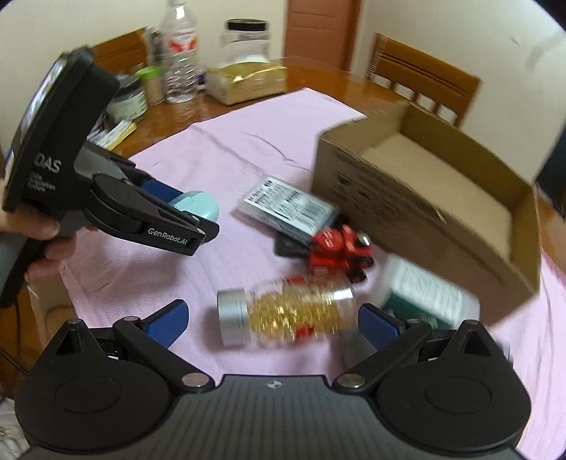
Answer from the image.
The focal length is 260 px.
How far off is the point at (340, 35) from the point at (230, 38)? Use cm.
roughly 181.8 cm
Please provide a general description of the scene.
The scene shows a table partly covered by a pale pink cloth, on which an open box and several small objects rest. A hand holding a black device enters from the left, and a dark gripper occupies the lower part of the view. Bottles, jars and wooden chairs can be seen in the background.
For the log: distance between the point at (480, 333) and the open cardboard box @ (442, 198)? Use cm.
The distance is about 28.1 cm.
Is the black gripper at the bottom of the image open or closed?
It appears to be open.
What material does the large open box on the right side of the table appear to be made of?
Brown cardboard.
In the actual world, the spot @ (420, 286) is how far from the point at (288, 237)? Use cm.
I'd say 12.9 cm.
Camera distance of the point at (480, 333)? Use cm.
Looks like 6.8 cm.
